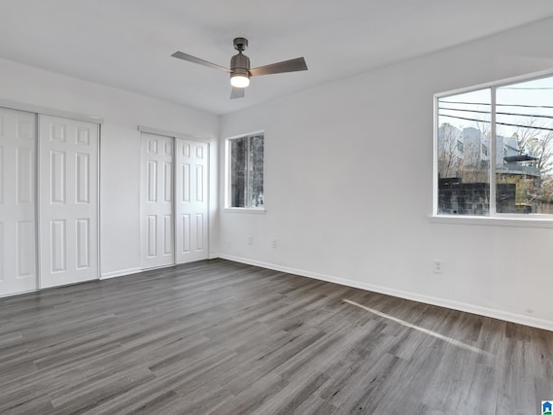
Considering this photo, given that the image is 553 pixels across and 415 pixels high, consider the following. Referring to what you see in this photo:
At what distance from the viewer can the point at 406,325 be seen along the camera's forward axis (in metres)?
2.74

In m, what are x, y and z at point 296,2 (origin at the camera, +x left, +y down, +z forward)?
(-0.16, -1.65, 2.38)

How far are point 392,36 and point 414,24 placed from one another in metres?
0.23

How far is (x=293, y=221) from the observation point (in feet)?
14.9

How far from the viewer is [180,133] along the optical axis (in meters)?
4.97

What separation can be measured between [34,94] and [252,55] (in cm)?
273

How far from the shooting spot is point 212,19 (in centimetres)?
260

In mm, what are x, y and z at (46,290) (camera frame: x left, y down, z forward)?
(2876, 1030, 3580)

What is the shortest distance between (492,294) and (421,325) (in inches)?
32.6

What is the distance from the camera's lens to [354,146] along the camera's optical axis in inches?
152

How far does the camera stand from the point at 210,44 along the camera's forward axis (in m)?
3.01

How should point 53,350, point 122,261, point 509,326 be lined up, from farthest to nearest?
1. point 122,261
2. point 509,326
3. point 53,350

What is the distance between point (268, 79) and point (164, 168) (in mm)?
2271

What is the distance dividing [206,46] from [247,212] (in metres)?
2.78

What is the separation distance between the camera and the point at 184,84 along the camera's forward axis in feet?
13.3

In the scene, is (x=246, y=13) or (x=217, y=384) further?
(x=246, y=13)

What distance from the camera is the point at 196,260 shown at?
209 inches

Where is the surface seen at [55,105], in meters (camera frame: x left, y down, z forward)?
(2.83, -1.31, 3.68)

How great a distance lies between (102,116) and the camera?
161 inches

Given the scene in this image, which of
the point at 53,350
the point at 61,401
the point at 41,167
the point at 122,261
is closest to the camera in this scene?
the point at 61,401

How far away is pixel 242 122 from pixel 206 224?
6.51ft

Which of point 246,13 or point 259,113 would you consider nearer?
point 246,13

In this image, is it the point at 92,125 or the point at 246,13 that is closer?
the point at 246,13
